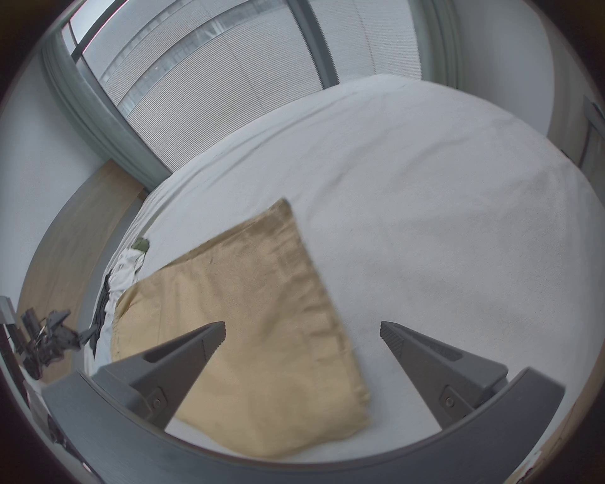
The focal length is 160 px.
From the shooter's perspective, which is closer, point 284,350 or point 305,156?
point 284,350

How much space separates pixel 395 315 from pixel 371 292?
29 millimetres

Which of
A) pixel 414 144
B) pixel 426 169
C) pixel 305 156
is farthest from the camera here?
pixel 305 156

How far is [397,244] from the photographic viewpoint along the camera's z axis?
145 mm

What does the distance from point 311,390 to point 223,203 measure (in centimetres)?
34.7

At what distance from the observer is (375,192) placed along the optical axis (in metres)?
0.191

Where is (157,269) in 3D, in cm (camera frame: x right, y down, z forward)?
(-34.9, 6.4, 31.1)

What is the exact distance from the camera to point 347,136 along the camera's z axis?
29.9cm

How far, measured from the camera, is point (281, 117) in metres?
0.595

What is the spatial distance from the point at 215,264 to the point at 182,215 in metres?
0.292

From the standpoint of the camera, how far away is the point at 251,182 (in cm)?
32.5

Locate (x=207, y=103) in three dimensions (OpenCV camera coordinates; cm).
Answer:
(-62.3, -91.7, 77.1)

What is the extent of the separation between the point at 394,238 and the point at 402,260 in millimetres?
25

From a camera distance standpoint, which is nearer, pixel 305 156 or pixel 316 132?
pixel 305 156

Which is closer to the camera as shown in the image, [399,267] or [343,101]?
[399,267]

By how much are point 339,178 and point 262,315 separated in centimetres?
20.9

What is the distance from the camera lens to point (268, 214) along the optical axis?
9.39 inches

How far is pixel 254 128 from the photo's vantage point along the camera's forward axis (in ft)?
2.160

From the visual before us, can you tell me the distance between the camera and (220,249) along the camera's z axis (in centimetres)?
24.3

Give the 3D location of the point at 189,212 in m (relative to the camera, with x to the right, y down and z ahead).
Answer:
(-0.305, -0.081, 0.383)

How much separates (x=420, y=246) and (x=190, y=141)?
142.0cm

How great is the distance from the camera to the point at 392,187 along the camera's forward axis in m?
0.185

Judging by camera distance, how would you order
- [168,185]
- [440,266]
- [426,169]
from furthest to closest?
1. [168,185]
2. [426,169]
3. [440,266]
